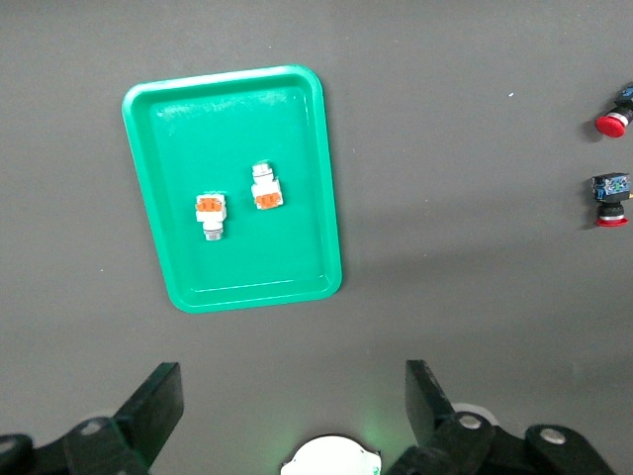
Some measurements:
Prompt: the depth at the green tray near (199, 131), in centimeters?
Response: 53.3

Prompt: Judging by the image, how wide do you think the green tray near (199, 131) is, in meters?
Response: 0.264

